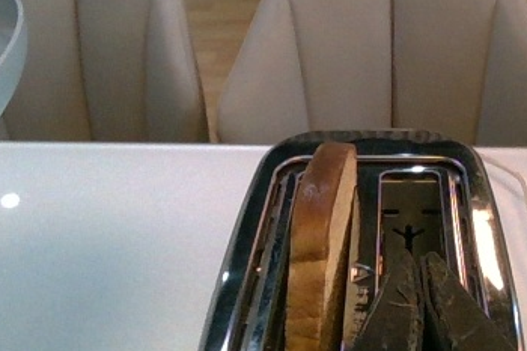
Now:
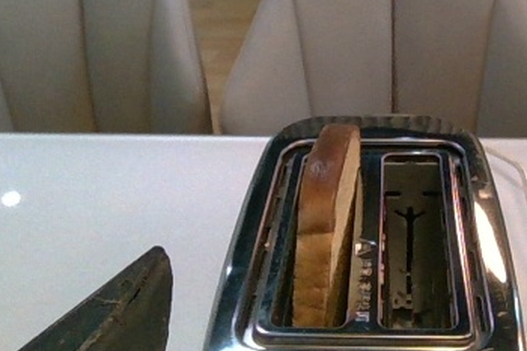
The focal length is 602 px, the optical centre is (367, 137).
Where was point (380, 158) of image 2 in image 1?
[377, 176]
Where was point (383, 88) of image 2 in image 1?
[382, 94]
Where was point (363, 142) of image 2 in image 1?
[360, 159]
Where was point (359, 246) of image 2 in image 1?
[354, 271]
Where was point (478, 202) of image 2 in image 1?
[478, 223]
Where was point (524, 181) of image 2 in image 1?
[526, 192]
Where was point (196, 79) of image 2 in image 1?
[192, 84]
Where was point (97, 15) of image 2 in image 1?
[92, 21]
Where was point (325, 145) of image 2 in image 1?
[320, 167]
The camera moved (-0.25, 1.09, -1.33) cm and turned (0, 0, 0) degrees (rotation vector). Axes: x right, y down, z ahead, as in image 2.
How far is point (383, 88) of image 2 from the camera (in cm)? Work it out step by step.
In image 1: (382, 94)
Lens distortion: small
Without the rotation = (382, 94) rotated by (0, 0, 0) degrees = (382, 94)
Parallax in y = 94 - 88 = 6 px, too small to triangulate
Depth: about 92.8 cm
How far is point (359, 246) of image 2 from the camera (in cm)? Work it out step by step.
In image 1: (354, 271)
Lens distortion: small
Without the rotation = (354, 271) rotated by (0, 0, 0) degrees = (354, 271)
Parallax in y = 271 - 246 = 25 px
Pixels from centre = 271 - 137 = 134 px
Depth = (focal length * move down - pixels from centre * move ahead) / parallax = (602 * 1.09 - 134 * (-1.33)) / 25 = (656.18 - (-178.22)) / 25 = 834.4 / 25 = 33.4 cm
